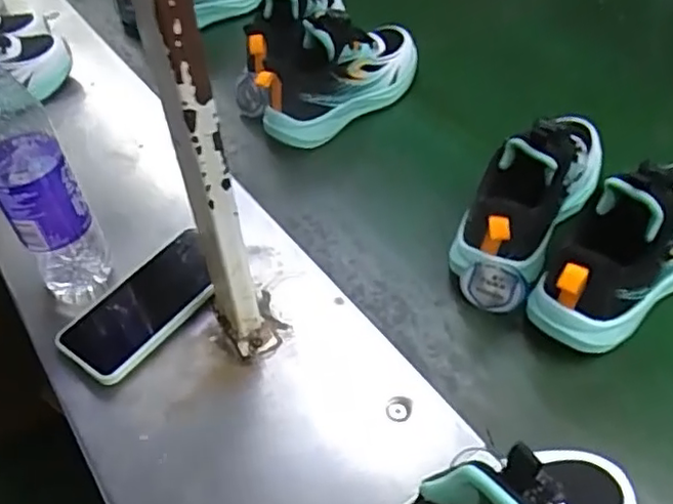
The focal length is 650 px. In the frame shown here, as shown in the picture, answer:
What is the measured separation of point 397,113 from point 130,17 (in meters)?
0.399

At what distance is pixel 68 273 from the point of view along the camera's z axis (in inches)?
21.40

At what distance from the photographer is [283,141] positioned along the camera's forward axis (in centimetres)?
70.2

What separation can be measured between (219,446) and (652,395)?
1.051 ft

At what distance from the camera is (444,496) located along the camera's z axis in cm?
31.0

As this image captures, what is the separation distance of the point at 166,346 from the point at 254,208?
6.64 inches

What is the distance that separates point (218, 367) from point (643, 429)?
1.029 feet

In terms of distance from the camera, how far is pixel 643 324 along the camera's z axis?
1.702 ft

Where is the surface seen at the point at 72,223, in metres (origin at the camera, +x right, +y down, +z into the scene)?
(-0.209, -0.023, 0.497)

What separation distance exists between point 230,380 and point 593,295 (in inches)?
10.68

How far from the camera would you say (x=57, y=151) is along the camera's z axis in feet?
1.630

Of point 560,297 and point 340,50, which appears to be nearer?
point 560,297

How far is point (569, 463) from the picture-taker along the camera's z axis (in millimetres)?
390

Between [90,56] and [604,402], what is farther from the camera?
[90,56]

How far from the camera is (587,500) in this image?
372 millimetres

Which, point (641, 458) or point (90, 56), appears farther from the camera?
point (90, 56)

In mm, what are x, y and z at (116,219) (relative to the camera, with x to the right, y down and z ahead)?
(-225, -33, 645)

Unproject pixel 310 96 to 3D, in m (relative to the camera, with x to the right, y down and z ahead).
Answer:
(-0.027, -0.157, 0.667)

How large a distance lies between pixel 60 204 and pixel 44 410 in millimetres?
653

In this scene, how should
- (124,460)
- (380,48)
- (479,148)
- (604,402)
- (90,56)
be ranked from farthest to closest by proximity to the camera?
(90,56) → (380,48) → (479,148) → (604,402) → (124,460)

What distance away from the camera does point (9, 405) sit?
3.272 feet

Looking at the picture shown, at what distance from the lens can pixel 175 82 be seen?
0.337 metres

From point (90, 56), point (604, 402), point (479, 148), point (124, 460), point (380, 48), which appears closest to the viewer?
point (124, 460)
